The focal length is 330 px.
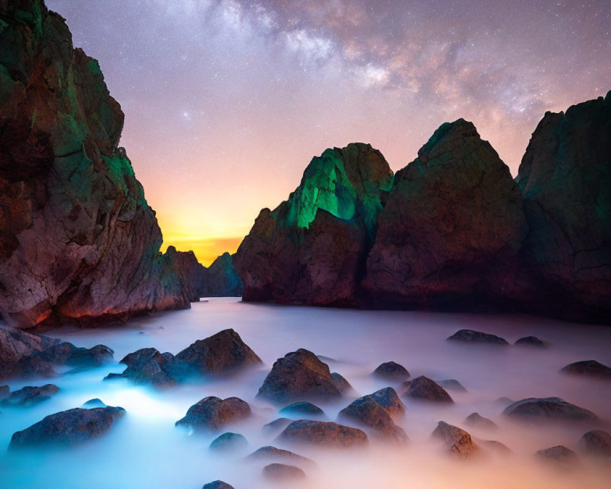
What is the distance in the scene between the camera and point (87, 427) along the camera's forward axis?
8.07 ft

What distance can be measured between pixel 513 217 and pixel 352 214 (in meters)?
5.57

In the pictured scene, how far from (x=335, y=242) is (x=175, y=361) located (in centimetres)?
864

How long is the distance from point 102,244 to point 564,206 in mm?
11201

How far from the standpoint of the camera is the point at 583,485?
6.65 ft

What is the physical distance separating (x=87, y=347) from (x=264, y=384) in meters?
3.81

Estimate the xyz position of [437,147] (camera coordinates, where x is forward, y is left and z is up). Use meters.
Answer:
(10.31, -4.09, 3.01)

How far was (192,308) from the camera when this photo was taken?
11922 millimetres

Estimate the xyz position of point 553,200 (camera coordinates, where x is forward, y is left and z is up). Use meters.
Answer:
(8.81, -6.59, 1.18)

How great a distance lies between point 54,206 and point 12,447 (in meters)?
5.40

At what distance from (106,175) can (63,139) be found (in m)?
1.21

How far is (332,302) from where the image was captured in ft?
40.2

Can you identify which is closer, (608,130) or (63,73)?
(63,73)

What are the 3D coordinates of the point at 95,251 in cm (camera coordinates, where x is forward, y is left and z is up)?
(711, 450, -15)

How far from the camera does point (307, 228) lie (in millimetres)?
13602

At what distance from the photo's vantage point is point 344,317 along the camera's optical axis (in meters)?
9.62

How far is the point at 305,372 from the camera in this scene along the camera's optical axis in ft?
11.1

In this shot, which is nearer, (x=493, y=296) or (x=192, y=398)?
(x=192, y=398)

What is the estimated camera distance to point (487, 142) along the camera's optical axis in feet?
32.8

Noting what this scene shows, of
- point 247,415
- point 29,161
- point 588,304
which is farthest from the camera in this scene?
point 588,304

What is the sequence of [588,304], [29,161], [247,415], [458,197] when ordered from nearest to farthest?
[247,415]
[29,161]
[588,304]
[458,197]

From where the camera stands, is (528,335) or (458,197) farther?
(458,197)

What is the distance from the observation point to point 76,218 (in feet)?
21.7
